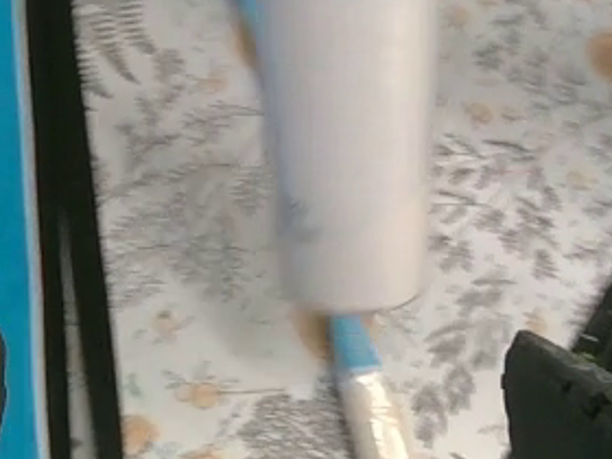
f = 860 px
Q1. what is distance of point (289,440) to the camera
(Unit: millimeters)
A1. Roughly 419 mm.

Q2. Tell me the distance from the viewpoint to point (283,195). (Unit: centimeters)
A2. Roughly 33 cm.

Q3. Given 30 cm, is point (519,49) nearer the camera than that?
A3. No.

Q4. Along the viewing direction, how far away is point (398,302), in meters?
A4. Roughly 0.34 m.

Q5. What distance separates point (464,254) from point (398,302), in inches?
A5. Roughly 6 in.

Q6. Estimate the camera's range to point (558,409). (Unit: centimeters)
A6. Roughly 12 cm.

